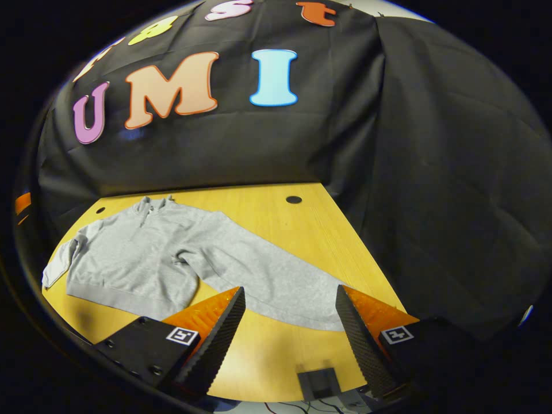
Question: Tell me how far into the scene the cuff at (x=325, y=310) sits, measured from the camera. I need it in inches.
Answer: 10.8 inches

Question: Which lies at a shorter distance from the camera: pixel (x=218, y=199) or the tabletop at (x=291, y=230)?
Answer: the tabletop at (x=291, y=230)

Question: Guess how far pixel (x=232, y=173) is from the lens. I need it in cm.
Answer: 69.2 centimeters

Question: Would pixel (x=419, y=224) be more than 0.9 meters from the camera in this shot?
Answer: no

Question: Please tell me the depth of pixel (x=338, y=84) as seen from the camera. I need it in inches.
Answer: 22.1 inches

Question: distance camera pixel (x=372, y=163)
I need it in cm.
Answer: 77.0 centimeters

